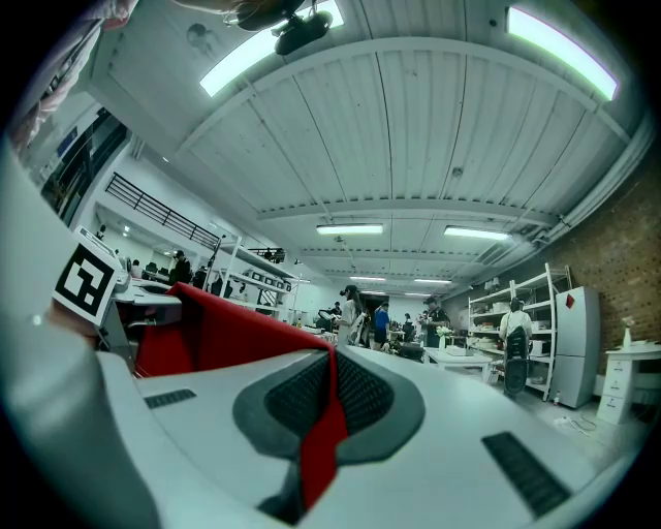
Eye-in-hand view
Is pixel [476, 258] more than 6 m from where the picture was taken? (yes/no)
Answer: No.
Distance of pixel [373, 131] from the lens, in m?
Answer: 1.373 m.
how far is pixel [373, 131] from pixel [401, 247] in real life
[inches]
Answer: 114.1 in.
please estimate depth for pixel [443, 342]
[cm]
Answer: 168.4 cm.
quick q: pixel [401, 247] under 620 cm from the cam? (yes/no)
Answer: Yes.
